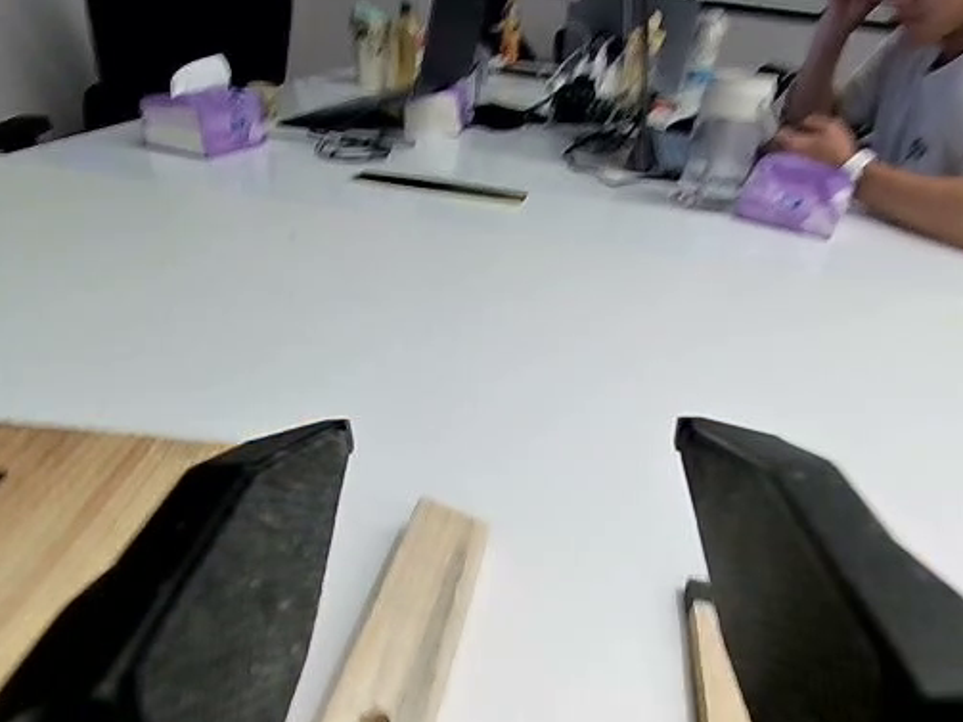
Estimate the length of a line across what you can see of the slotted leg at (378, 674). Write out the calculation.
Real size ≈ 3.5 cm
Edge pixels: (343, 658), (440, 703)
Apparent size = √((440 - 343)² + (703 - 658)²) = 107 px
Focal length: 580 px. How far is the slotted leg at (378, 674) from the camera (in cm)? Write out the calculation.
Distance = focal length × real size / apparent size = 580 × 3.5 / 107 = 19.0 cm
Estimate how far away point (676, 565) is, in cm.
25.2
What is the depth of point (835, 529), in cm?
6.1
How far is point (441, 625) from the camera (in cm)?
19.9
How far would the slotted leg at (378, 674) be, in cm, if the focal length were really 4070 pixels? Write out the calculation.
Distance = focal length × real size / apparent size = 4070 × 3.5 / 107 = 133.1 cm
